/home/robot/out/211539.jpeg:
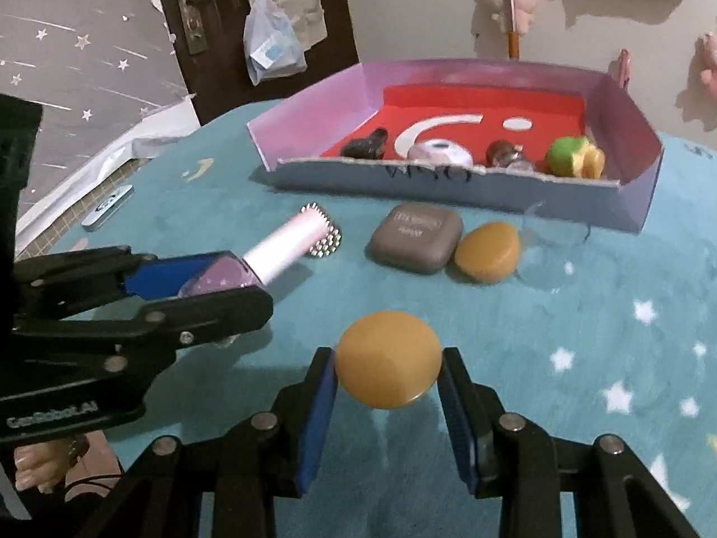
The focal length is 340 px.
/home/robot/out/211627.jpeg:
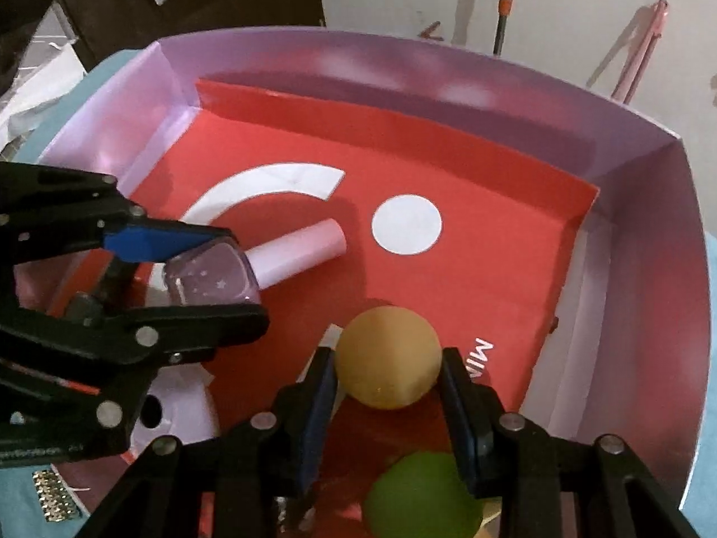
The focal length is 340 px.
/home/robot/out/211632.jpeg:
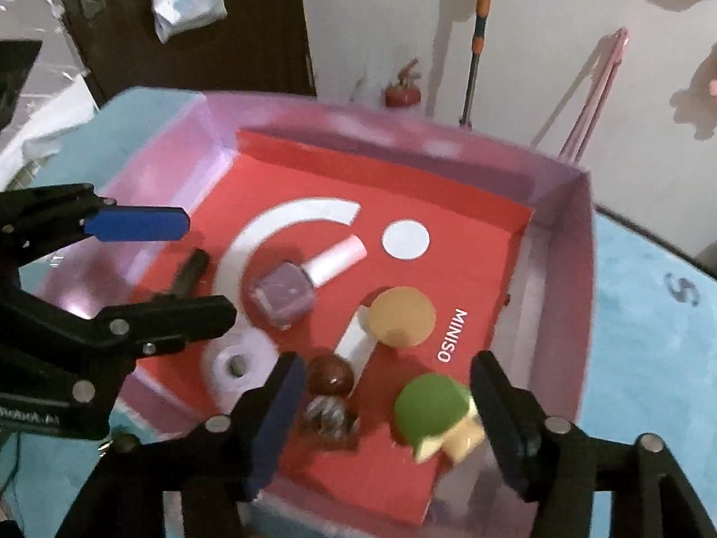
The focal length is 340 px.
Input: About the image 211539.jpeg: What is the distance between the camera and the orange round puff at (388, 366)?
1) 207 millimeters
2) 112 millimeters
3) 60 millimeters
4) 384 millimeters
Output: 2
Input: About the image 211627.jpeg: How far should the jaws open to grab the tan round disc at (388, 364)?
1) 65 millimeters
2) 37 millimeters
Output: 2
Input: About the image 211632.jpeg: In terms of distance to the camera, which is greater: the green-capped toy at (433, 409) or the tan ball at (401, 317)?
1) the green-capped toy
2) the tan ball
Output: 2
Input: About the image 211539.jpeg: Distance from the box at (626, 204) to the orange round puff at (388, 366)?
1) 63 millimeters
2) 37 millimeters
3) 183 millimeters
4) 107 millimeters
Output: 3
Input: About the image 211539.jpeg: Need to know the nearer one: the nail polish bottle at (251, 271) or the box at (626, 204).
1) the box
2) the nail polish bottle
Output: 2
